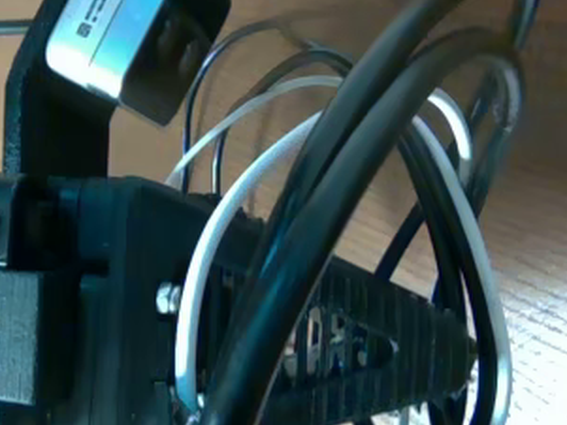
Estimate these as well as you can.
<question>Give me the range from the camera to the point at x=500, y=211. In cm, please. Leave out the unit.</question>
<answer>22.2</answer>
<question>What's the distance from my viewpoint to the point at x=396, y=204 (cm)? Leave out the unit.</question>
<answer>25.3</answer>
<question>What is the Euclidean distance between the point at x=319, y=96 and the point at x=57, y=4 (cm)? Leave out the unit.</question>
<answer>16.1</answer>
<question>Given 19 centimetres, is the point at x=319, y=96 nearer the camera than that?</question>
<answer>No</answer>
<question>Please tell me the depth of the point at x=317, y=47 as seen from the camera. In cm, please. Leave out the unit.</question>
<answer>28.4</answer>
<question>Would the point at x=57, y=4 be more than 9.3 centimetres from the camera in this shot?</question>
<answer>Yes</answer>
